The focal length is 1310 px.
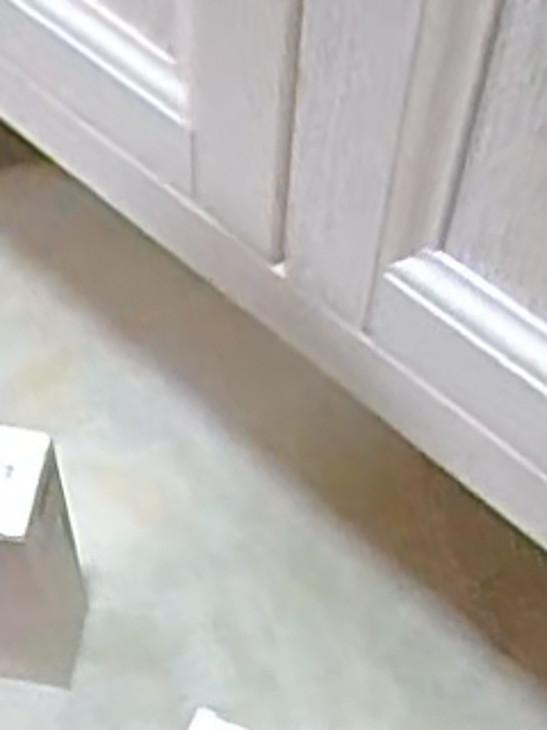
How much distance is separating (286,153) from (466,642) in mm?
297

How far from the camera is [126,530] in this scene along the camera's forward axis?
2.258 feet

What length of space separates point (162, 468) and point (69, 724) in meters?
0.152

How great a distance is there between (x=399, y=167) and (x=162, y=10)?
115 millimetres

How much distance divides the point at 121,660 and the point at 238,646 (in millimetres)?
59

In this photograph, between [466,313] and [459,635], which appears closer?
[466,313]

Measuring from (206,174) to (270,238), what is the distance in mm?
36

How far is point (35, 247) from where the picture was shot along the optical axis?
31.08 inches

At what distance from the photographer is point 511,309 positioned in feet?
1.468

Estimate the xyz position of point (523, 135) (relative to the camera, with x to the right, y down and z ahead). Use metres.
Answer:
(0.070, -0.064, 0.393)

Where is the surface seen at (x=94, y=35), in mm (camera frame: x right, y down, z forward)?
(-68, -122, 507)

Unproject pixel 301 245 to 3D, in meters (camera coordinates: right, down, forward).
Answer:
(0.010, -0.044, 0.499)

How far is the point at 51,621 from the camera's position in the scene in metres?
0.579

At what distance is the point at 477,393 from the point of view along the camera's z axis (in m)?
0.488

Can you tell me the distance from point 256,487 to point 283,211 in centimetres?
24.8

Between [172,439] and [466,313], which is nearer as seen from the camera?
[466,313]

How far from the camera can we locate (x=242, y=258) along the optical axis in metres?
0.538

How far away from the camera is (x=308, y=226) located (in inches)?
19.25

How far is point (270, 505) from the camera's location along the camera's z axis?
0.705 metres

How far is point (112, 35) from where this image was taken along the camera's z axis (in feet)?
1.650
